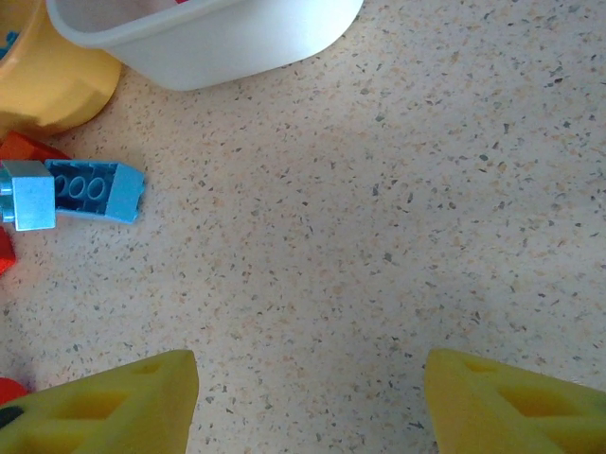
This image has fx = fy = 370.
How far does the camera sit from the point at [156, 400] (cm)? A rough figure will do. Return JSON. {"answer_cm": 7}
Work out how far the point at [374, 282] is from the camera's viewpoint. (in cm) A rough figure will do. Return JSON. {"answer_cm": 16}
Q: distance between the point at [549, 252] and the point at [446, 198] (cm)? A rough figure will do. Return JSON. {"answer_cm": 4}
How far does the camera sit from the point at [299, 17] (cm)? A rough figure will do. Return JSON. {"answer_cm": 16}
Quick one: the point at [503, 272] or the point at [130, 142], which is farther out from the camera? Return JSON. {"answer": "point at [130, 142]"}
